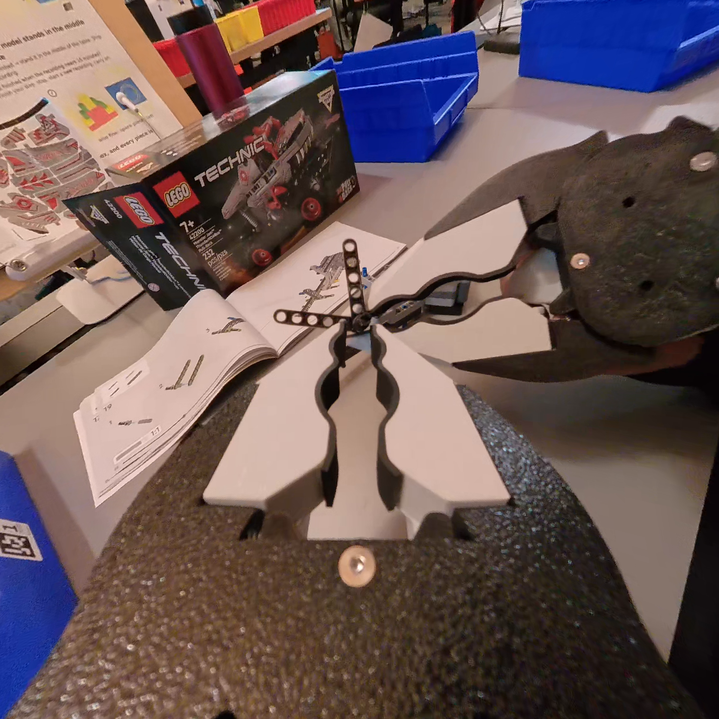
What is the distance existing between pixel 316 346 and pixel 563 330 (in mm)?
100

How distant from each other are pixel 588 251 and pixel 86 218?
15.90 inches

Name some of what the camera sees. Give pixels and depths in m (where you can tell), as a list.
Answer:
- maroon bottle [214,70]: 0.426 m
- open instruction booklet [194,369]: 0.290 m
- small blue pin [365,271]

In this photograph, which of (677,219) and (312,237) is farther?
(312,237)

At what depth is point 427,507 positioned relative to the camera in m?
0.07

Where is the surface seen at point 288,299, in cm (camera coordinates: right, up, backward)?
(-8.0, 6.8, -34.1)

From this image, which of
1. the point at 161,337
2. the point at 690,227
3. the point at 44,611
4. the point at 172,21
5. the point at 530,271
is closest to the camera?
the point at 690,227

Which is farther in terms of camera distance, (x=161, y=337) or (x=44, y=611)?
(x=161, y=337)

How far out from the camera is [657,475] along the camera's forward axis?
179mm

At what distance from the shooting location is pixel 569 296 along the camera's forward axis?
0.12 m

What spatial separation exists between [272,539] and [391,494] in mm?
31

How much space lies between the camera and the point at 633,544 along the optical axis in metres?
0.16

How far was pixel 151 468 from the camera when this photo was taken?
255mm

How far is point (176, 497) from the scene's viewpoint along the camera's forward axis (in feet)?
0.21

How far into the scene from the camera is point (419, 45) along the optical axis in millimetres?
515

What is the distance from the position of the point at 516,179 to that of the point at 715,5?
0.78 meters

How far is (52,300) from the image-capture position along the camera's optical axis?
46.5 centimetres

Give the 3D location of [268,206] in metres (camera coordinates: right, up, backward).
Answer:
(-0.108, 0.182, -0.359)
